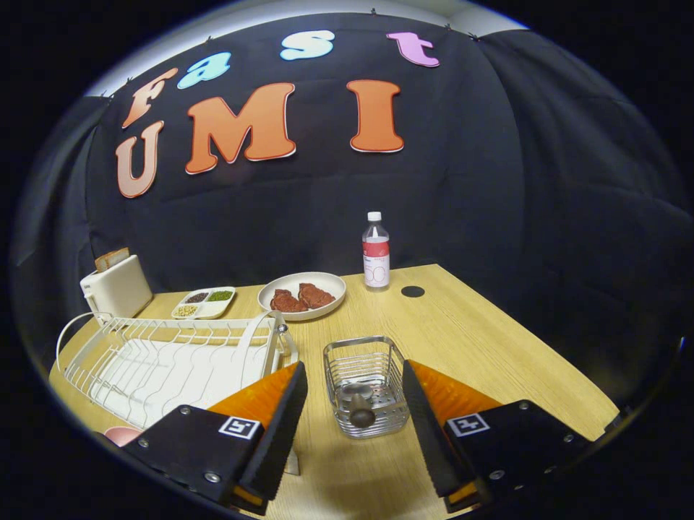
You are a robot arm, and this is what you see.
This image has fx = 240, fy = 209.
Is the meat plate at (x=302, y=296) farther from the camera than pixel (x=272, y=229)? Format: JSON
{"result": false}
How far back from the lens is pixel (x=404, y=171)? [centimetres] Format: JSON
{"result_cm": 60.7}
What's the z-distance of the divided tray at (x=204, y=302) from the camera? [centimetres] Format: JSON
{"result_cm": 48.2}
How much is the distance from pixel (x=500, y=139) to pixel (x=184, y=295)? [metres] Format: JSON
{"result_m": 1.101}
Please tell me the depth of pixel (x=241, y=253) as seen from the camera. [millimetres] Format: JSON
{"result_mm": 637}
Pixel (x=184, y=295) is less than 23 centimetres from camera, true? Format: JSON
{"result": false}
